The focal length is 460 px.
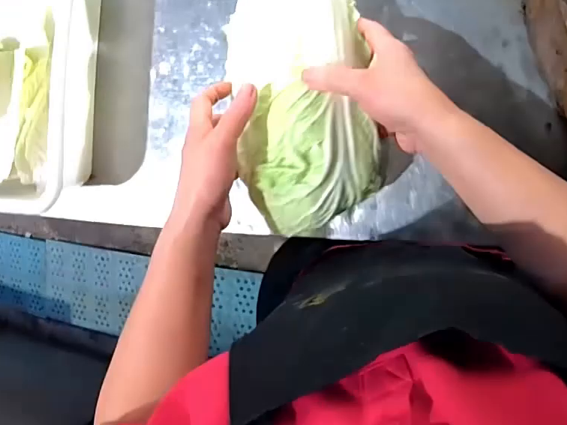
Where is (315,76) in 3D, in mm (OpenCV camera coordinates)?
(27, -110, 364)

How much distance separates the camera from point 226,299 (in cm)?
135.0

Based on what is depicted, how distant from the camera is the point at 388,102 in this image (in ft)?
1.064

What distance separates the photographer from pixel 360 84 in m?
0.336

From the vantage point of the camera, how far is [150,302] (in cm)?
34.8

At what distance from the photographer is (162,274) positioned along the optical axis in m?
0.347

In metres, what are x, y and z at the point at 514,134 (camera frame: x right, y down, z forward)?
(0.255, -0.082, 0.457)

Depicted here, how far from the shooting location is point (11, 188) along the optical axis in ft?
1.683

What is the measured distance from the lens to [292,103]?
373mm

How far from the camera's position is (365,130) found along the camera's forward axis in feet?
1.323

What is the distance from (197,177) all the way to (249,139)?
6.0cm

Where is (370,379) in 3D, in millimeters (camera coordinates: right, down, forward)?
(46, 86, 225)

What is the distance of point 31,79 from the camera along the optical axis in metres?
0.481

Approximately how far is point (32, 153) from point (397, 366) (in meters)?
0.490
